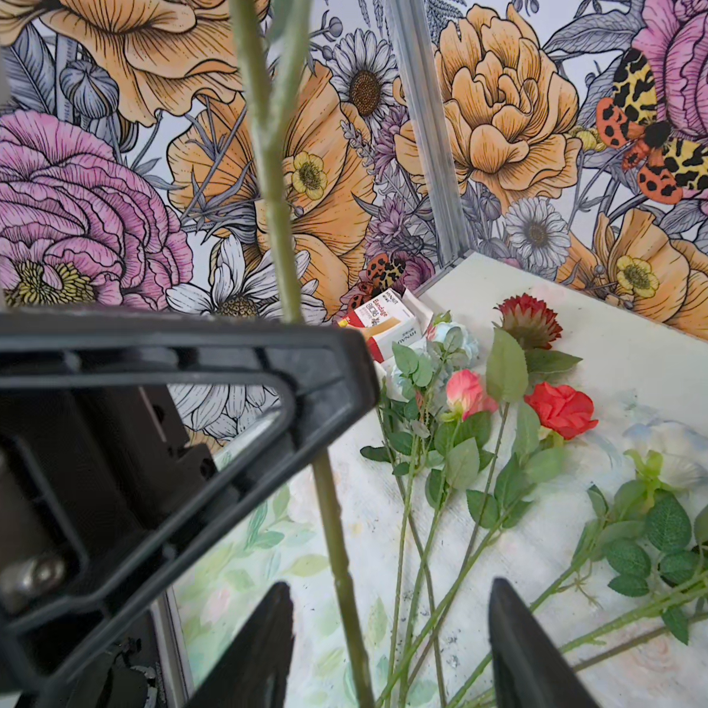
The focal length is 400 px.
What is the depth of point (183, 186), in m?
0.502
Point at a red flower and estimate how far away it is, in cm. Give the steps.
Position in the image: (564, 406)
Edge pixels: (544, 426), (581, 392)
Apparent size = √((581 - 544)² + (426 - 392)²) = 50 px
Actual size ≈ 5.7 cm
Distance = focal length · actual size / apparent size = 400 · 5.7 / 50 = 45.6 cm
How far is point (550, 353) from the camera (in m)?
0.544
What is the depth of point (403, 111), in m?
0.629
